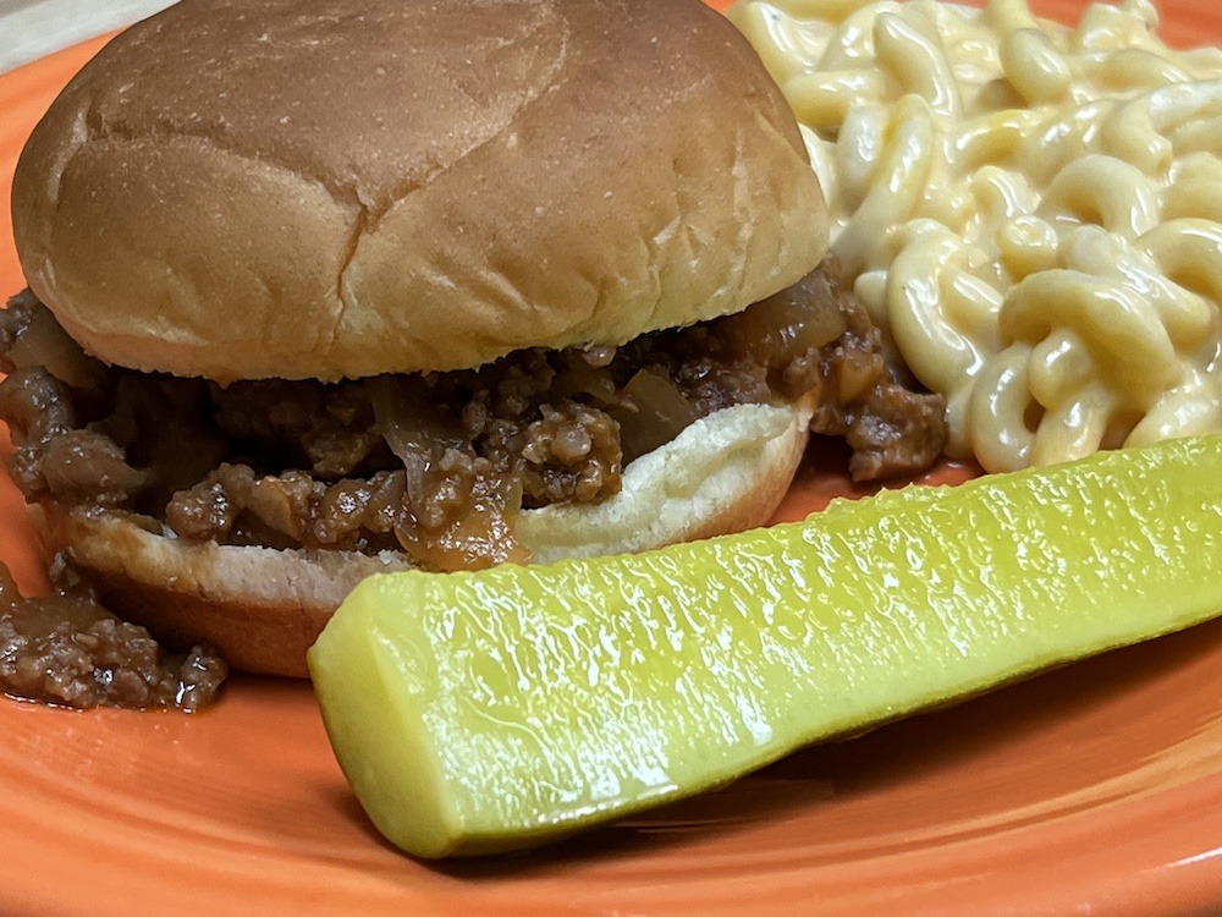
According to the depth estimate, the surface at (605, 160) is 24.6 centimetres from the camera.
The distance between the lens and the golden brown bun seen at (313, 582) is 25.2 centimetres.
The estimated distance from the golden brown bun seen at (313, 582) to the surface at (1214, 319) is 13.7 centimetres.
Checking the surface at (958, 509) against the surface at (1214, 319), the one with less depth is the surface at (958, 509).
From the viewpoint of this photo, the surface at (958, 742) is 24.2 centimetres away.
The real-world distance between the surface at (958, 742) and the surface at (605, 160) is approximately 8.2 centimetres.
